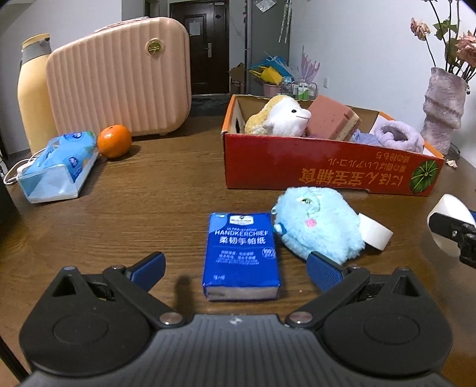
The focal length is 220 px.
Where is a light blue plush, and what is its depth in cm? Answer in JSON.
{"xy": [318, 222], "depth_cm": 17.1}
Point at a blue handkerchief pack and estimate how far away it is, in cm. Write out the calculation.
Pixel: (242, 253)
Edge pixels: (204, 257), (277, 256)
Apparent size = sqrt((277 - 204)^2 + (257 - 256)^2) = 73 px
Physical size: about 5.2 cm
Depth = focal length * physical size / apparent size = 220 * 5.2 / 73 = 15.7 cm
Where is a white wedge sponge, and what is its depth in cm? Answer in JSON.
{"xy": [375, 234], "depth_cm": 17.0}
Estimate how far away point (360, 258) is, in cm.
18.1
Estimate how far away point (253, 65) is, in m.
2.49
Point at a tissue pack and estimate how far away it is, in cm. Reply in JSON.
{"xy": [73, 150], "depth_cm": 25.6}
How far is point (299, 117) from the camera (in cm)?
25.9
